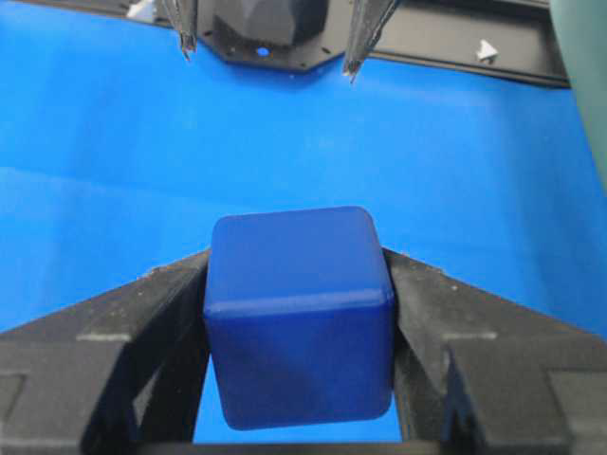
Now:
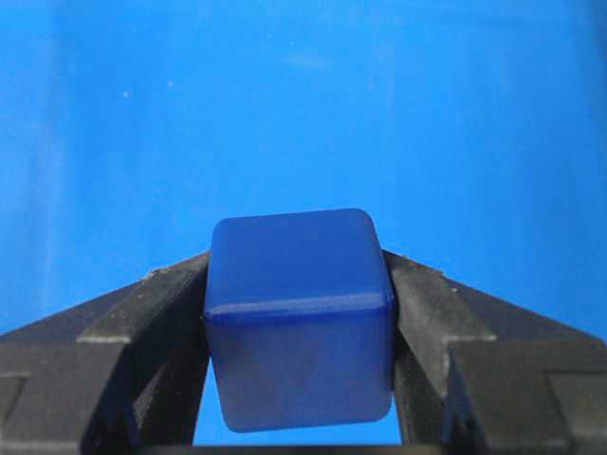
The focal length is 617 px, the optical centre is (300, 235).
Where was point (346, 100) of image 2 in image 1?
hidden
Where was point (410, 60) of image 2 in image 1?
hidden
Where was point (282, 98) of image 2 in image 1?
hidden
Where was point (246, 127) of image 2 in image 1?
hidden
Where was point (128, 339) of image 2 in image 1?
on the gripper
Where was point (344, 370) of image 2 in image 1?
moved
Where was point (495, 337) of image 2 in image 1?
on the gripper
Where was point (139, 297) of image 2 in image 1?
on the gripper
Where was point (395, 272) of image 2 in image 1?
on the gripper
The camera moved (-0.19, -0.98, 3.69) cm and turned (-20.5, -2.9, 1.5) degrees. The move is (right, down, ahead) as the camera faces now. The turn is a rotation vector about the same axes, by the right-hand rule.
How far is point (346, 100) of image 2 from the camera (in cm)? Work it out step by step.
Match in image 1: hidden, so can't triangulate
Estimated depth ≈ 44.3 cm
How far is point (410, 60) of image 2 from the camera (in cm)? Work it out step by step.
Match in image 1: hidden, so can't triangulate
Estimated depth ≈ 45.8 cm
